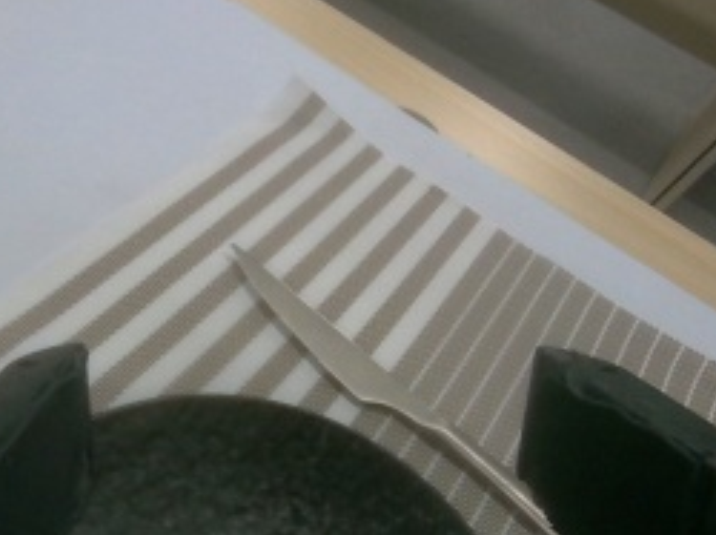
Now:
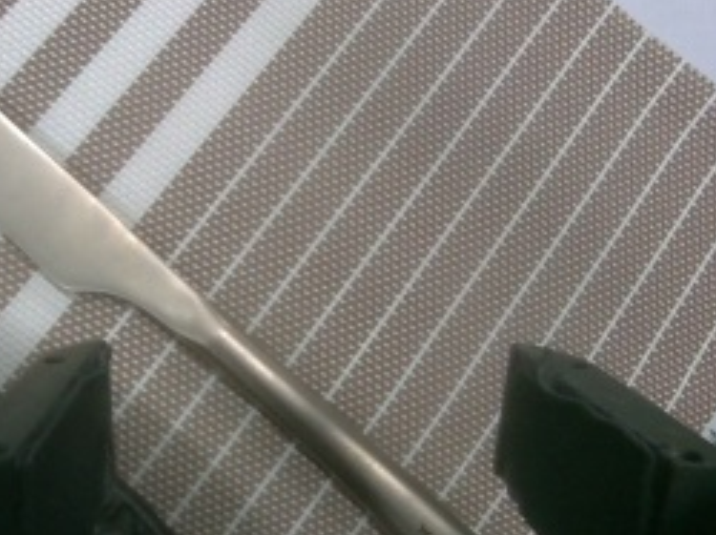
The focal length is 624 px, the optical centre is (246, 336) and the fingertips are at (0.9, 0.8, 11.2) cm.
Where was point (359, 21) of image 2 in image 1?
[479, 291]
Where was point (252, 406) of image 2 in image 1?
[463, 472]
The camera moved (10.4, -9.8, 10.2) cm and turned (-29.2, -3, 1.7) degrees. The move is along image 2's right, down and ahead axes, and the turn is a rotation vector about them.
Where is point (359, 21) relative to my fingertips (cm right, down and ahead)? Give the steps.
Same point in image 1: (479, 291)
Lens distortion: small
Without the rotation = (479, 291) rotated by (29.2, 3, -1.7) degrees = (562, -90)
Parallax in x = 562 − 359 = 203 px
Pixels from centre = 562 − 246 = 316 px
Depth = (focal length × move right − pixels from centre × move ahead) / parallax = (624 × 10.4 − 316 × 10.2) / 203 = (6489.6 − 3223.2) / 203 = 3266.4 / 203 = 16.1 cm
Right of the camera = (x − centre x) × depth / focal length = (359 − 246) × 16.1 / 624 = 2.9 cm
Down from the camera = (y − centre y) × depth / focal length = (21 − 336) × 16.1 / 624 = -8.1 cm
Offset = (right, down, depth) − fingertips = (2.9, -8.1, 16.1) − (0.9, 0.8, 11.2) = (2.0, -8.9, 4.9) cm
Between the fingers? no
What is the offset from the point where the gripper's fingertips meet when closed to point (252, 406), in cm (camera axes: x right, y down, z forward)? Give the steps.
Same point in image 1: (463, 472)
Lens distortion: small
Without the rotation = (463, 472) rotated by (29.2, 3, -1.7) degrees = (506, 138)
Parallax in y = 138 − 406 = -268 px
Pixels from centre = 138 − 336 = -198 px
Depth = (focal length × move down − pixels from centre × move ahead) / parallax = (624 × (-9.8) − (-198) × 10.2) / (-268) = (-6115.2 − (-2019.6)) / (-268) = -4095.6 / (-268) = 15.3 cm
Right of the camera = (x − centre x) × depth / focal length = (252 − 246) × 15.3 / 624 = 0.1 cm
Down from the camera = (y − centre y) × depth / focal length = (406 − 336) × 15.3 / 624 = 1.7 cm
Offset = (right, down, depth) − fingertips = (0.1, 1.7, 15.3) − (0.9, 0.8, 11.2) = (-0.8, 0.9, 4.1) cm
Between the fingers? no
